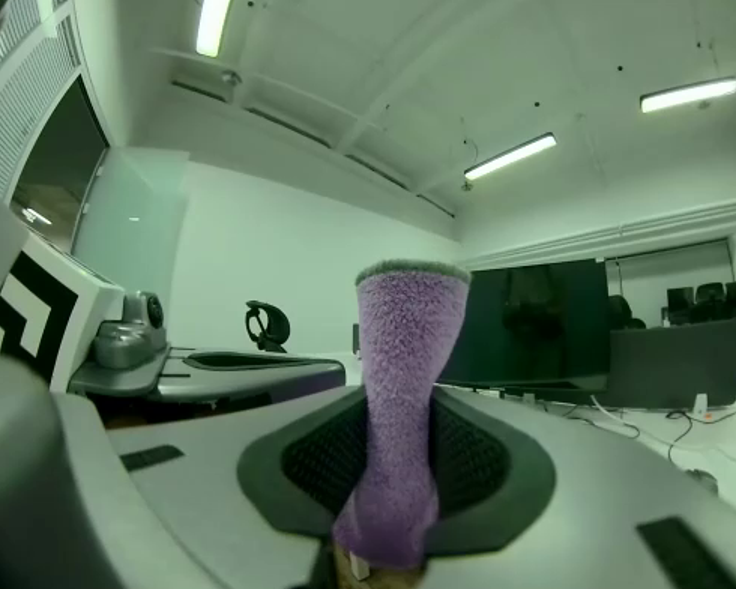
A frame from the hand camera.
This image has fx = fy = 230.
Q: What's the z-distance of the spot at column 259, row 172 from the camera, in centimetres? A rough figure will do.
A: 238 centimetres
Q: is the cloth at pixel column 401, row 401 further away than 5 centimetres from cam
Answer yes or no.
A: Yes
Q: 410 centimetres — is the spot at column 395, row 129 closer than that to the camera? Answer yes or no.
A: Yes
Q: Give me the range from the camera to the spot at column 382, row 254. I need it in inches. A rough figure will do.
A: 128 inches
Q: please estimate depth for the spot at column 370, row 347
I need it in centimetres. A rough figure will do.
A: 10 centimetres
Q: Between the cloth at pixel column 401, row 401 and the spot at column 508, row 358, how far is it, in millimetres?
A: 631 millimetres
